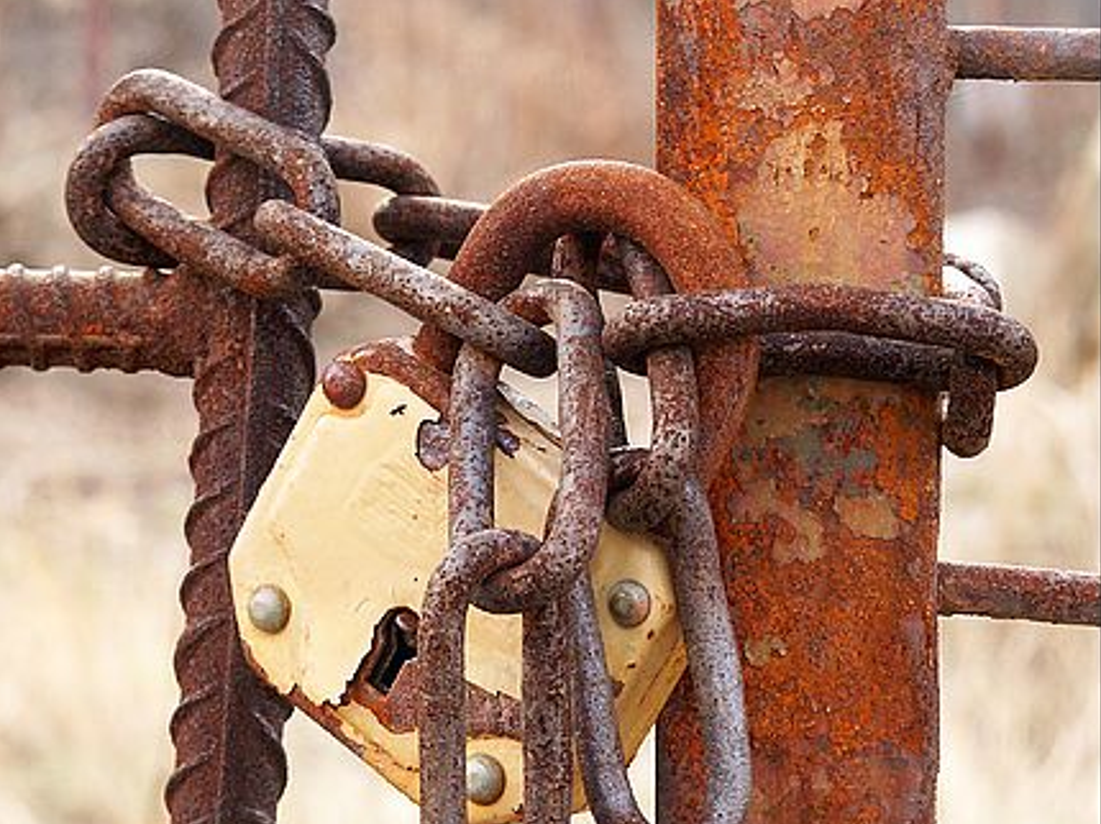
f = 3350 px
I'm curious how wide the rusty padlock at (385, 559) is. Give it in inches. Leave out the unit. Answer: 3.0
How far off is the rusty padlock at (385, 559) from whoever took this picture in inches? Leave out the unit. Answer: 21.6
